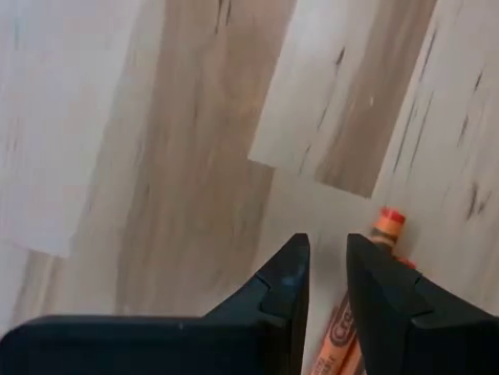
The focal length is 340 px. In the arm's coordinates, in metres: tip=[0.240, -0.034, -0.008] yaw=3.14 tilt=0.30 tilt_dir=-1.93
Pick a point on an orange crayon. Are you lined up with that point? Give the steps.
Orange crayon: at (382, 226)
Spot straight below the gripper: (326, 245)
Offset right in the image: about 0.018 m
Offset up in the image: about 0.006 m
Image right, in the arm's axes = (cos(yaw), sin(yaw)) = (cos(3.14), sin(3.14)) = (-1.000, 0.002)
Image up, in the arm's axes = (-sin(yaw), cos(yaw)) = (-0.002, -1.000)
Move = offset right * image right + offset up * image up = 0.018 * (-1.000, 0.002) + 0.006 * (-0.002, -1.000) = (-0.018, -0.006) m
New position = tip + move = (0.240, -0.034) + (-0.018, -0.006) = (0.222, -0.040) m
Distance to move = sqrt((-0.018)^2 + (-0.006)^2) = 0.019 m
Lined up (within 0.02 m)? 0.019 < 0.02, so yes
